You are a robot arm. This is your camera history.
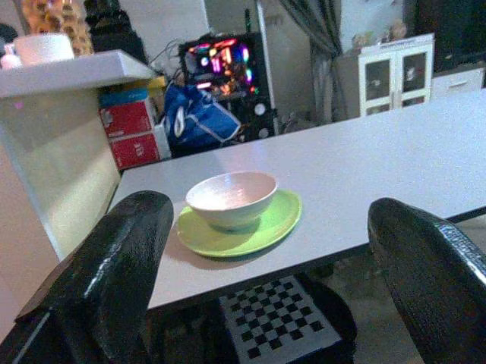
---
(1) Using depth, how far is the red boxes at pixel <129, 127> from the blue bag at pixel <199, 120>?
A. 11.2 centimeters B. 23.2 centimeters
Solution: B
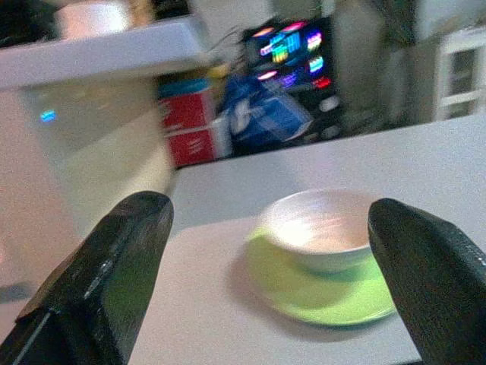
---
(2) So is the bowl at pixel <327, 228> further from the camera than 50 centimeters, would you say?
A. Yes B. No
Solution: B
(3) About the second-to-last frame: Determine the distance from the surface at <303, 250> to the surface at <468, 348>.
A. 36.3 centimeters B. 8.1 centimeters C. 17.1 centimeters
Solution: A
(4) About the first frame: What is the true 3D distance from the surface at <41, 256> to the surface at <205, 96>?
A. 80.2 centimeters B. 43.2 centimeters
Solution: A
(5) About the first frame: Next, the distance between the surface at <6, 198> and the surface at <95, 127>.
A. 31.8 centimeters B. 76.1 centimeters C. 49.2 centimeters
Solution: C
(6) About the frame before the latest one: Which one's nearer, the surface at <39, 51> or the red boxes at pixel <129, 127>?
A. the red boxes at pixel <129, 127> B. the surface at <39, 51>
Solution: B
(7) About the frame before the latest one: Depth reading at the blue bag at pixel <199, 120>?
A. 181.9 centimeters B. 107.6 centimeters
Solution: B
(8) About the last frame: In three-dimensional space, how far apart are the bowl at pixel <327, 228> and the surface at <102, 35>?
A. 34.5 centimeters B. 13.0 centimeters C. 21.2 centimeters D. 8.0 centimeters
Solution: A
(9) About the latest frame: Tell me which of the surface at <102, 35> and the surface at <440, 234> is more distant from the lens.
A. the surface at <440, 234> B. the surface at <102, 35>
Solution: B
